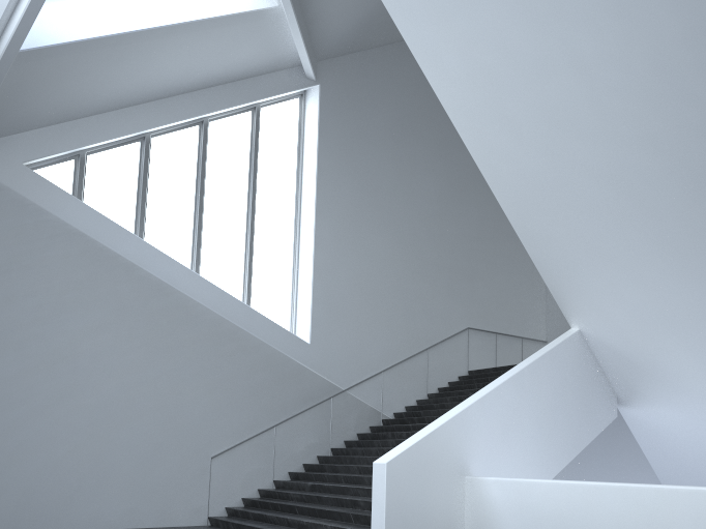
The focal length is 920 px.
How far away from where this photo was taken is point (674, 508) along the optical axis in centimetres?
936

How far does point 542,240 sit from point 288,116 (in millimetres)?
8142

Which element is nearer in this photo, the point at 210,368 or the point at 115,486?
the point at 115,486

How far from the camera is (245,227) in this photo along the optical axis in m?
19.6

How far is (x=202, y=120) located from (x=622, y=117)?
1048cm

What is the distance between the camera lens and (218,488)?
17.6 metres

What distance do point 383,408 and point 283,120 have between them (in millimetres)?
6872

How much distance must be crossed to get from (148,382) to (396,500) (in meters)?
6.86

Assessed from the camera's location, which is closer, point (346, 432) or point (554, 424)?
point (554, 424)

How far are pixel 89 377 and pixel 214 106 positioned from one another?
605cm

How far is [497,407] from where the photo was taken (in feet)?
45.4

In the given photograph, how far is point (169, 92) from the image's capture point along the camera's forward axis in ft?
58.9

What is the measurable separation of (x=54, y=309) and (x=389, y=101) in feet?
32.6

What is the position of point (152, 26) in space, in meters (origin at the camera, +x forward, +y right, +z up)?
(15.94, -3.37, 4.01)

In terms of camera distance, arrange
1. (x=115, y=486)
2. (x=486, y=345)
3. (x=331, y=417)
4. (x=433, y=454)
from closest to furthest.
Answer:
1. (x=433, y=454)
2. (x=115, y=486)
3. (x=331, y=417)
4. (x=486, y=345)

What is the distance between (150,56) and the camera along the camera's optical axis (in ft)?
54.3

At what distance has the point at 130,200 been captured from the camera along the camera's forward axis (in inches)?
706

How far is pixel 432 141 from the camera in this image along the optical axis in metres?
23.2

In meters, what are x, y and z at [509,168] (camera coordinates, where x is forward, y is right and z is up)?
(13.83, 2.37, 1.45)

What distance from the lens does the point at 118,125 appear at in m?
17.3

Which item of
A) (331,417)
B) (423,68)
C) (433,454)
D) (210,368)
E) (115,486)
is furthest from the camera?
(331,417)

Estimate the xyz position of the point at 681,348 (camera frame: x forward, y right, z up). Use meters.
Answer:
(14.06, 5.14, -1.31)
